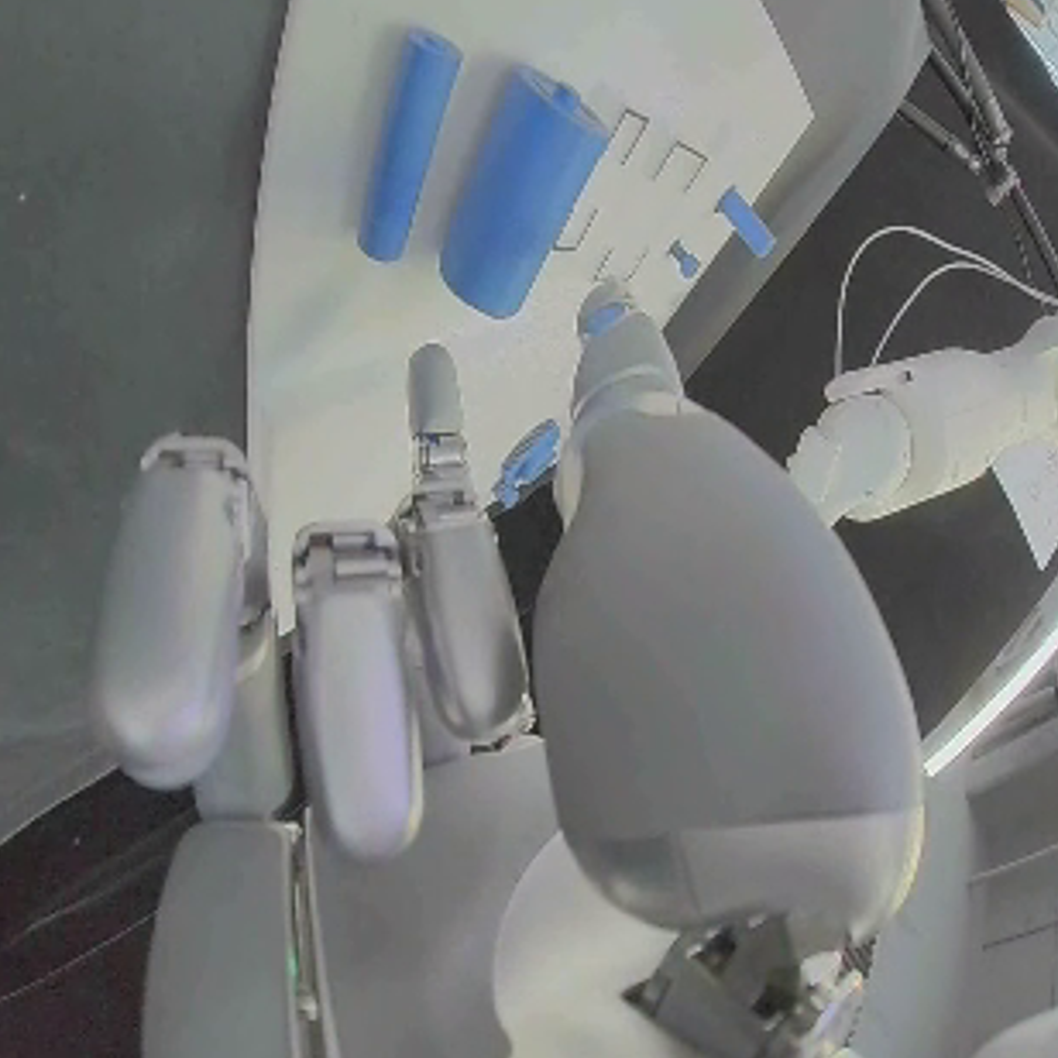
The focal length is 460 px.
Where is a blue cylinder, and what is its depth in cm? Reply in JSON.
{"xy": [541, 149], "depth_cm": 11.4}
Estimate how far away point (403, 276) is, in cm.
14.9
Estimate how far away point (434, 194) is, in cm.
13.2
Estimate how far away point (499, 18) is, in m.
0.10
